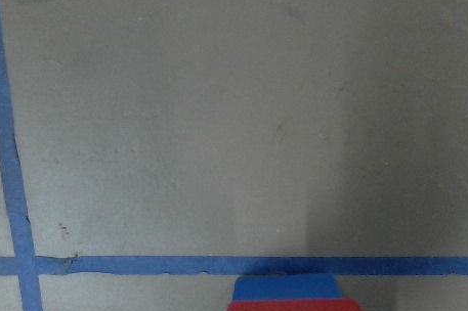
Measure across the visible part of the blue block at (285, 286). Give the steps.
Physical span ≈ 4.8 cm
Edges: (233, 288), (337, 285)
Apparent span = √((337 - 233)² + (288 - 285)²) = 104 px
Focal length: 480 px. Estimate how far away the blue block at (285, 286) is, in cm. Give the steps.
Distance = focal length × physical span / apparent span = 480 × 4.8 / 104 = 22.2 cm
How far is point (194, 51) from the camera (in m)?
0.206
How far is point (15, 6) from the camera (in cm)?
20.1
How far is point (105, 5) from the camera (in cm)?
20.1
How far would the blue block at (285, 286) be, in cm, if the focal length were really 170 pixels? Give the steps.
Distance = focal length × physical span / apparent span = 170 × 4.8 / 104 = 7.8 cm
